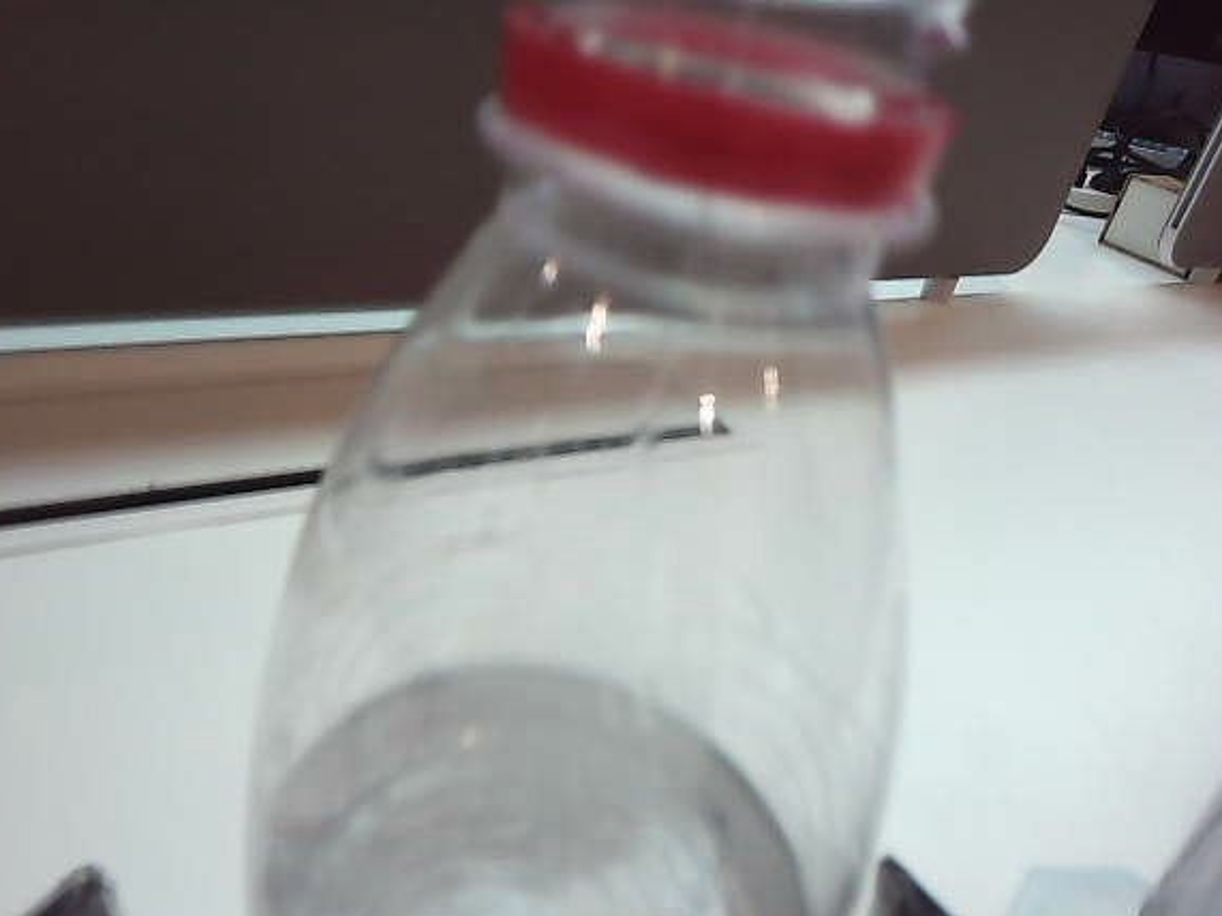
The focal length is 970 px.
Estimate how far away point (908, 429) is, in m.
0.56
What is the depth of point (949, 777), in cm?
32.9
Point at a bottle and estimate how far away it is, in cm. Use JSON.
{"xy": [576, 726], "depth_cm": 31.5}
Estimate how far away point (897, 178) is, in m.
0.66
